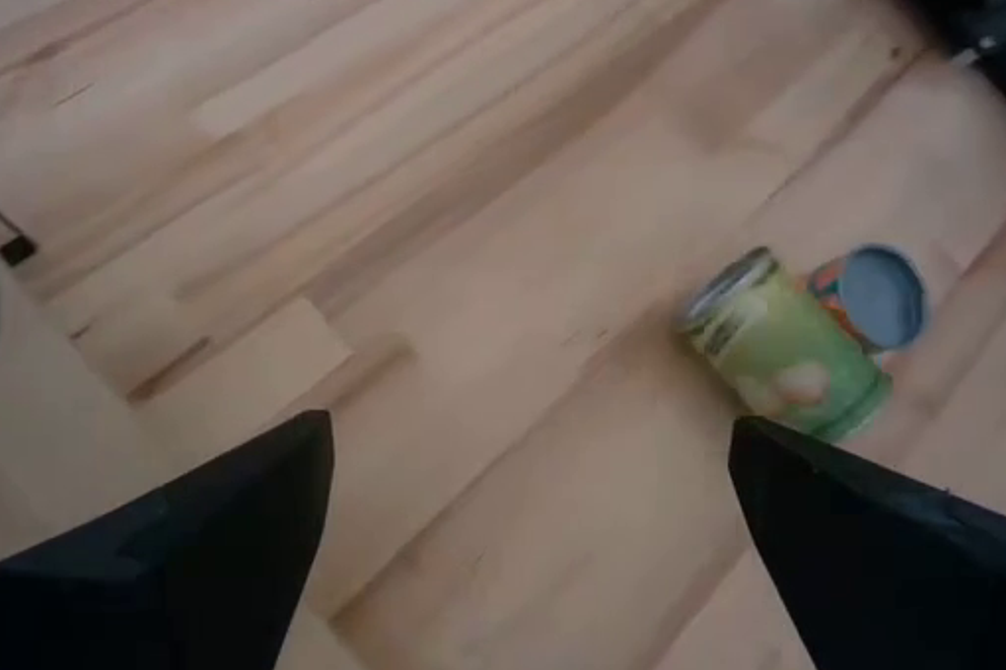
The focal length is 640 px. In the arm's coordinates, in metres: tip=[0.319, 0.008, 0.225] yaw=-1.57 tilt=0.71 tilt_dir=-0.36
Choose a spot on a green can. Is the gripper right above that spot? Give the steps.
Green can: pixel (782, 347)
Spot straight below the gripper: (378, 510)
Offset right in the picture ≈ 0.197 m
Offset up in the picture ≈ 0.081 m
Picture right, in the arm's axes = (cos(yaw), sin(yaw)) = (cos(-1.57), sin(-1.57)) = (0.001, -1.000)
Picture up, in the arm's axes = (-sin(yaw), cos(yaw)) = (1.000, 0.001)
Move = offset right * picture right + offset up * picture up = 0.197 * (0.001, -1.000) + 0.081 * (1.000, 0.001) = (0.081, -0.197) m
New position = tip + move = (0.319, 0.008) + (0.081, -0.197) = (0.400, -0.189) m
Distance to move = sqrt(0.081^2 + (-0.197)^2) = 0.213 m
Lined up (within 0.02 m)? 0.213 >= 0.02, so no
